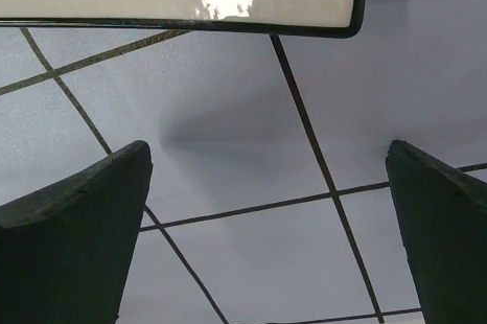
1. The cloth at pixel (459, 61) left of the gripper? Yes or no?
No.
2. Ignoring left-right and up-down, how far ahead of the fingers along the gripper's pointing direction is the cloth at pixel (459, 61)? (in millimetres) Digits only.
13
